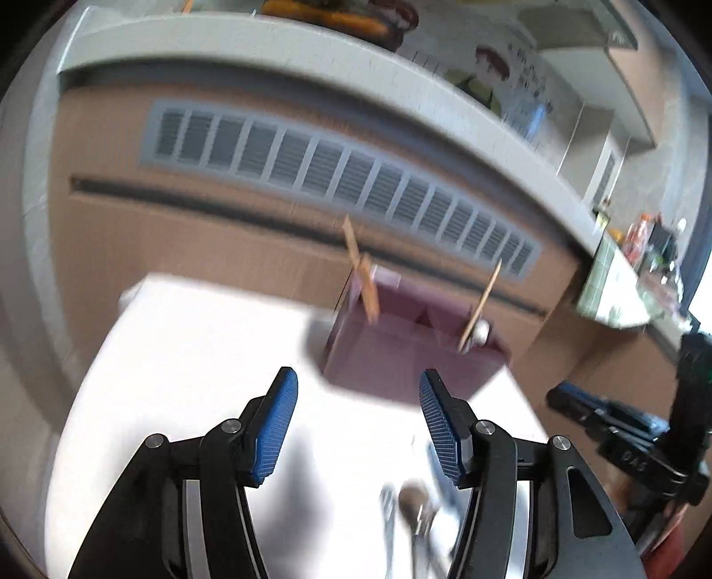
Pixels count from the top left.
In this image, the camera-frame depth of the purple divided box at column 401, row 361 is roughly 10 in.
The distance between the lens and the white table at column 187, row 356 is 9 in.
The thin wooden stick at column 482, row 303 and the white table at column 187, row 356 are 13 in apart.
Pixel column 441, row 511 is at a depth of 7 in.
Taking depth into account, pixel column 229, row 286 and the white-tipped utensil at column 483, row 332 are 13 in apart.
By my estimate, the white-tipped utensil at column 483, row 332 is 12 in from the camera.
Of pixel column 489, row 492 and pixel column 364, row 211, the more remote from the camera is pixel column 364, row 211.
